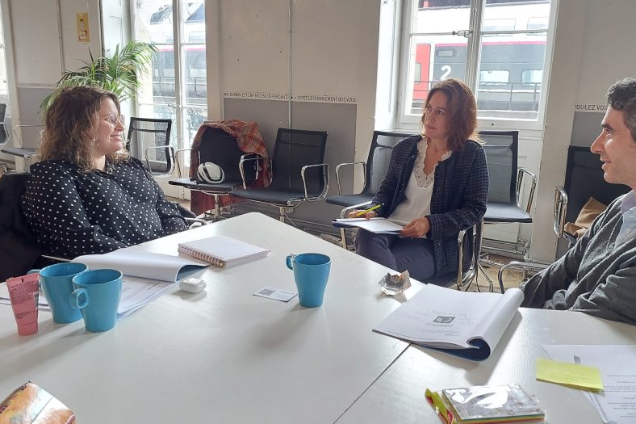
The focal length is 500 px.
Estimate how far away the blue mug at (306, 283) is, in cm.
110.8
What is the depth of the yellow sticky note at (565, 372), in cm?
86.1
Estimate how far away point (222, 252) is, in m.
1.421
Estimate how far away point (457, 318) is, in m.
1.025
